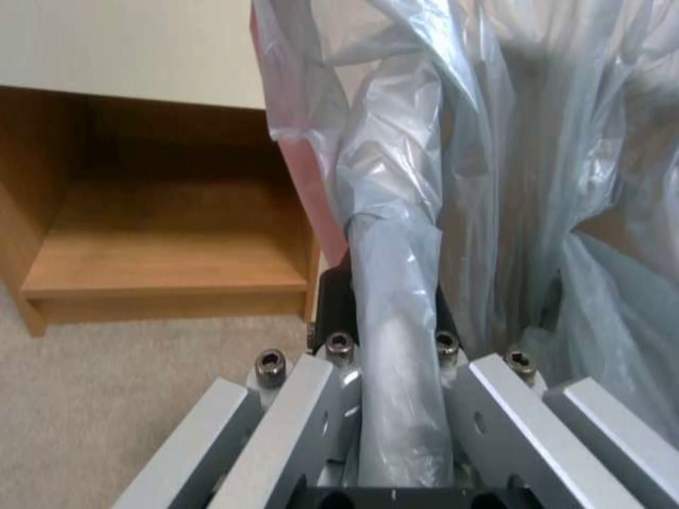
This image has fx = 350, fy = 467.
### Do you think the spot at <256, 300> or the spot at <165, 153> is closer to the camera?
the spot at <256, 300>

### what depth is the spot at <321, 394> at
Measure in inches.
around 3 in

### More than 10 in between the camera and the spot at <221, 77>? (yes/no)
yes

